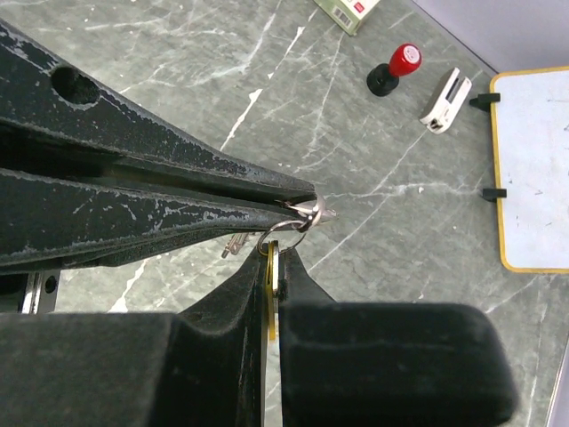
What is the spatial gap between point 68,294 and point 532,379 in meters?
0.624

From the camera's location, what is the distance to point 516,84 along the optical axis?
520 mm

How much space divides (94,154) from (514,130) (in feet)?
1.916

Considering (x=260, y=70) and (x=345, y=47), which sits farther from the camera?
(x=345, y=47)

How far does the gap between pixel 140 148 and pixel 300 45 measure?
0.437m

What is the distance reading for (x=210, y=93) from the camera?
1.368 feet

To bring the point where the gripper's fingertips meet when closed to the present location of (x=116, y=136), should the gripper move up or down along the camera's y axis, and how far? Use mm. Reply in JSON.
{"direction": "up", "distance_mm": 34}

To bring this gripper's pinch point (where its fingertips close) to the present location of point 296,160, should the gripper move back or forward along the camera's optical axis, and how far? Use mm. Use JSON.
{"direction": "forward", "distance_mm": 291}

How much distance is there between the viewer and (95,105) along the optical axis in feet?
0.253

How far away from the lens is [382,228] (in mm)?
466

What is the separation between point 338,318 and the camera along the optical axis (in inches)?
1.36

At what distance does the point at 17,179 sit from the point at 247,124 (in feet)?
1.229

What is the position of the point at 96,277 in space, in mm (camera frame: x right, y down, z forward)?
(-197, 67, 351)

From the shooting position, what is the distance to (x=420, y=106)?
0.517 meters

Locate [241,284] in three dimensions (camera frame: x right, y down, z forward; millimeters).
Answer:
(-14, 21, 101)

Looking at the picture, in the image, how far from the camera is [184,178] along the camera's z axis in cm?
9.4

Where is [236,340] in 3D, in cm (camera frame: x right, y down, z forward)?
(-0.7, 1.8, 4.8)

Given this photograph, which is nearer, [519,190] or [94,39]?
[94,39]

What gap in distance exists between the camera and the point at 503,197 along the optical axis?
49.6cm

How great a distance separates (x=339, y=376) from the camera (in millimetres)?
31

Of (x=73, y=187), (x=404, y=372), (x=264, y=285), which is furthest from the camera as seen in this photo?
(x=264, y=285)

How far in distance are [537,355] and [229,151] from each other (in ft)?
1.769

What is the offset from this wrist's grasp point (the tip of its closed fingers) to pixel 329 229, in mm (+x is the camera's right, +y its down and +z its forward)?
(51, 6, 291)

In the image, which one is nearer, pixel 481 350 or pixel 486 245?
pixel 481 350

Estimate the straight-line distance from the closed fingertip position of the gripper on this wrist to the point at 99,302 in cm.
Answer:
28.5

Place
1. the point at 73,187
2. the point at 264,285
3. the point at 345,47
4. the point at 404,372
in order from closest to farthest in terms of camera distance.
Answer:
1. the point at 404,372
2. the point at 73,187
3. the point at 264,285
4. the point at 345,47

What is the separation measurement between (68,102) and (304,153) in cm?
38.1
